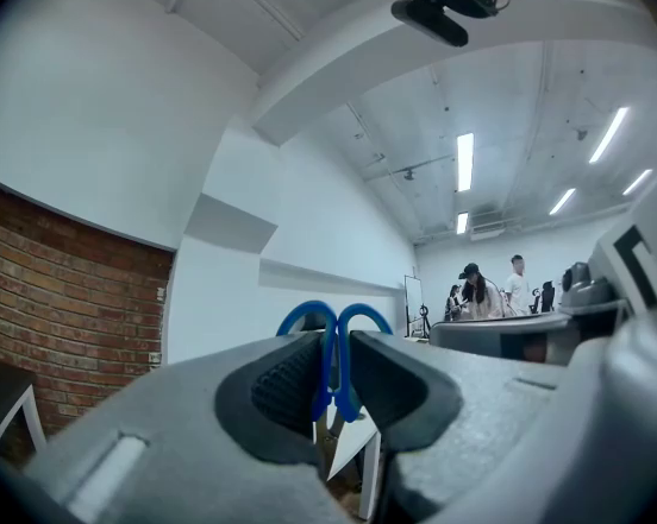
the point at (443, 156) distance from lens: 215.9 cm
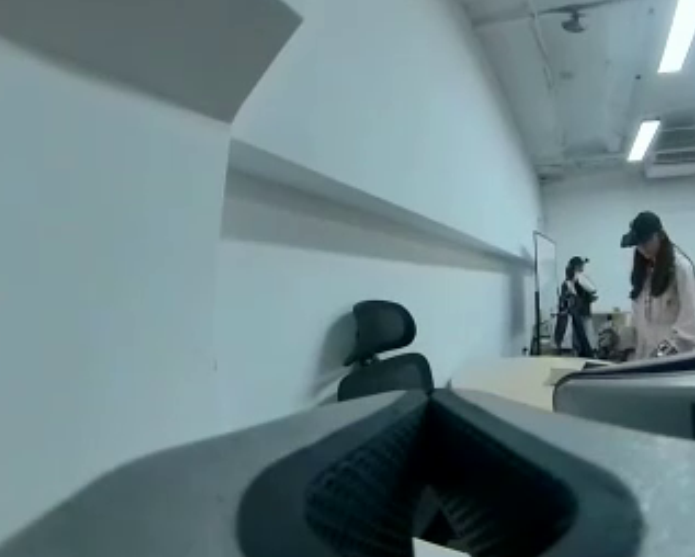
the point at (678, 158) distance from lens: 294.9 cm
